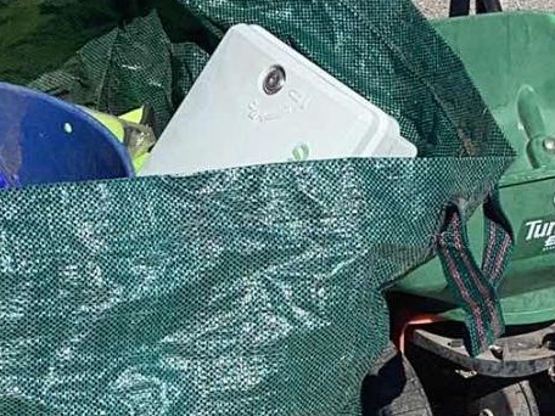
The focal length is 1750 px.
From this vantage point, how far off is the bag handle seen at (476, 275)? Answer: 1.53m.
